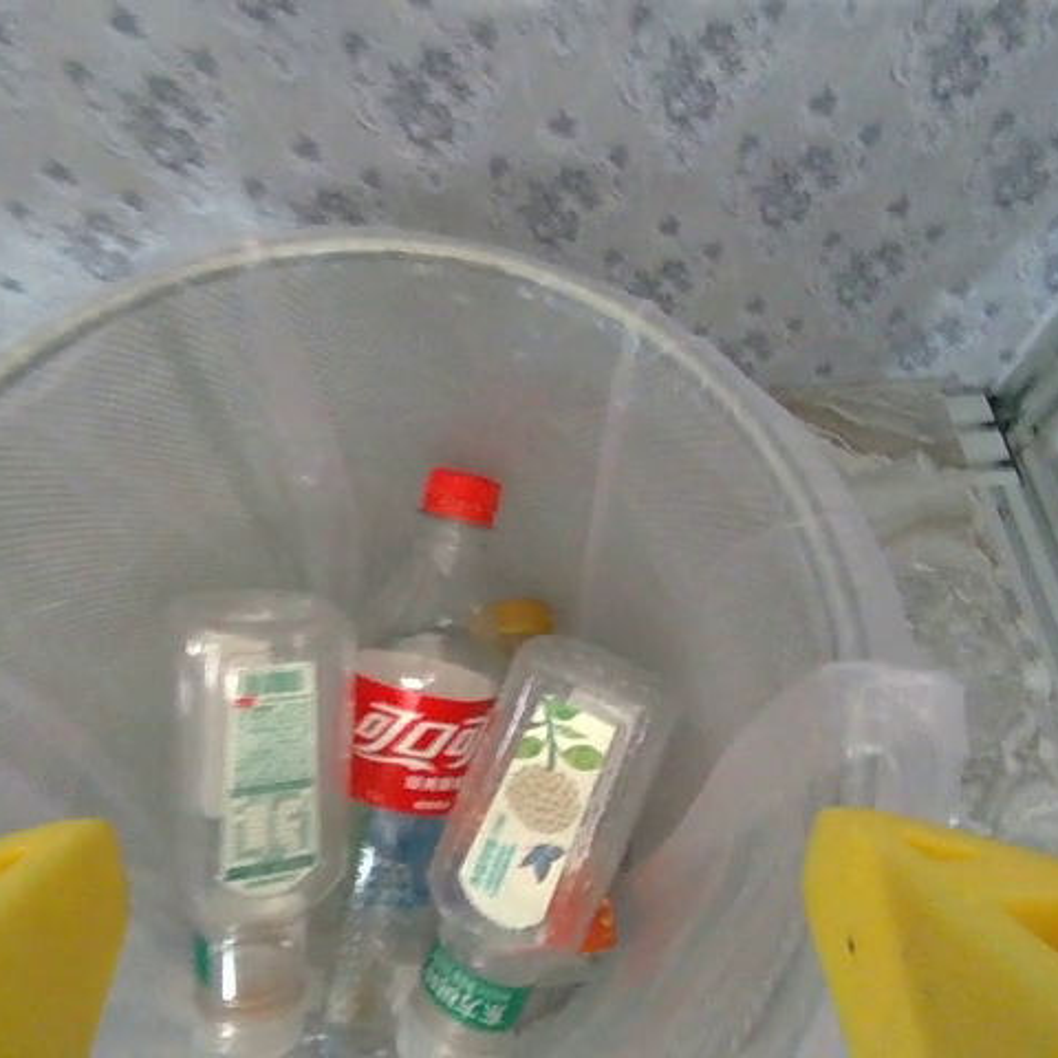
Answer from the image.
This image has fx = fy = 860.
Suppose a robot must pull the green-and-white label at (272, 715), not push it, so it lines up with the image centre. Which side of the green-and-white label at (272, 715) should the gripper hold, right or left?
Right.
To keep the green-and-white label at (272, 715) in view, which half of the photo should you cover, the left or right?
Right.
